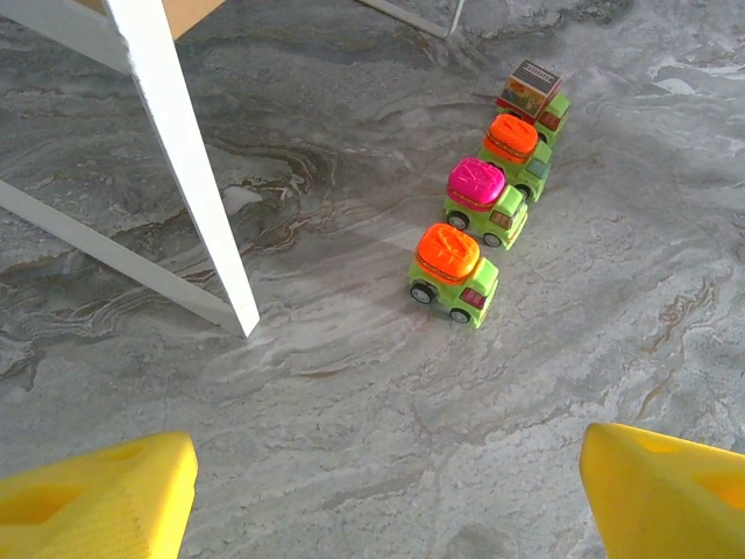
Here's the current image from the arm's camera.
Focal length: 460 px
To reach the white corner leg located at (x=141, y=22), the hand has to go left.
The gripper's vertical error to the white corner leg located at (x=141, y=22), expressed in its own frame, is 7.9 centimeters up.
Counting only the direction the gripper points, the white corner leg located at (x=141, y=22) is ahead of the jaw tips by 2.8 centimeters.
